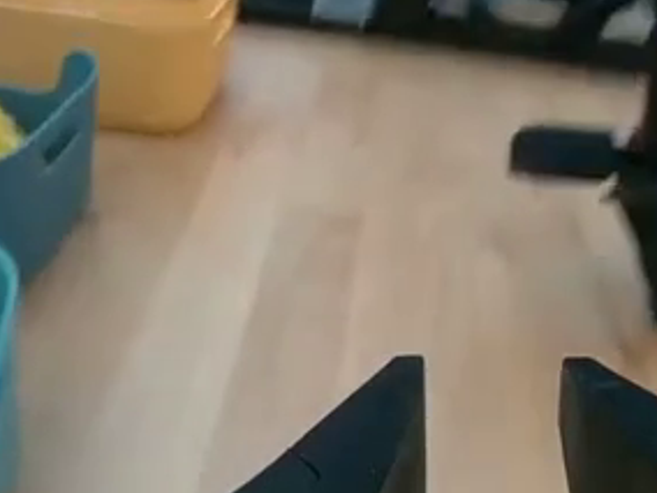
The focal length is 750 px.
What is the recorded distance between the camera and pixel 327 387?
0.343 metres

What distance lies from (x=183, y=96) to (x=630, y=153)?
0.288 m

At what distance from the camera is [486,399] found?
34.0 centimetres

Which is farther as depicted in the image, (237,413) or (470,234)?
(470,234)

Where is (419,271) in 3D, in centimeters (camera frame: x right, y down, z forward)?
(5.2, 1.4, 41.6)

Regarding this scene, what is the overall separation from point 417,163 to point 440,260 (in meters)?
0.111

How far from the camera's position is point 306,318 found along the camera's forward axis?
38.1 cm

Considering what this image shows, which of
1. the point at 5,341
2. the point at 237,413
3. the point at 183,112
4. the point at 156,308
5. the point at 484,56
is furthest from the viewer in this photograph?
the point at 484,56

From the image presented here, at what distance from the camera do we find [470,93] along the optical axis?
0.614m

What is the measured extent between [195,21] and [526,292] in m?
0.263

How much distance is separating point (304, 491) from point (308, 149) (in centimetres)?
46.2

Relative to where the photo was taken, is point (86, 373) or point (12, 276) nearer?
point (12, 276)

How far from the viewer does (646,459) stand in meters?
0.070

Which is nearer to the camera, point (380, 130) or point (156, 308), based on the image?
point (156, 308)

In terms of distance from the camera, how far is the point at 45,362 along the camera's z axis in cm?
35.1

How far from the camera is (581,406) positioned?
88 millimetres

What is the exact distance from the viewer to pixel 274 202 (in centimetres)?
46.4

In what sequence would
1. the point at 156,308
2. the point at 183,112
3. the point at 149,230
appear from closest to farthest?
the point at 156,308 → the point at 149,230 → the point at 183,112

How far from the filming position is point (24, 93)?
44.2 cm

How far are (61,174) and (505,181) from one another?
0.902 feet

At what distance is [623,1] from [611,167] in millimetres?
415

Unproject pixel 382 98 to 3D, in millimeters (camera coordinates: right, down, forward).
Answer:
(44, -117, 595)

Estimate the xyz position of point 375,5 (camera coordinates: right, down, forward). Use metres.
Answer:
(0.045, -0.219, 0.686)
